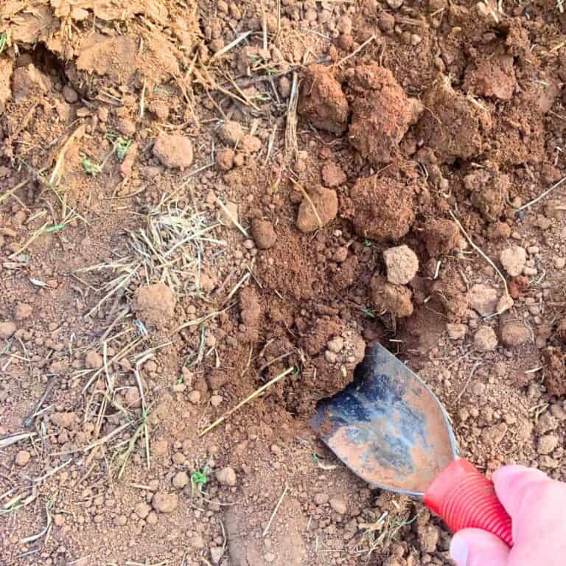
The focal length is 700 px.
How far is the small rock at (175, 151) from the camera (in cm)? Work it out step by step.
Edge pixels: (152, 151), (193, 151)
Physical span ≈ 2.3 cm
Span in pixels = 193 − 152 = 41 px
Distance = focal length × physical span / span in pixels = 700 × 2.3 / 41 = 39.3 cm
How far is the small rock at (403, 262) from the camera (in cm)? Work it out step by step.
Edge pixels: (401, 245), (401, 285)
Physical span ≈ 2.4 cm
Span in pixels = 285 − 245 = 40 px
Distance = focal length × physical span / span in pixels = 700 × 2.4 / 40 = 42.0 cm
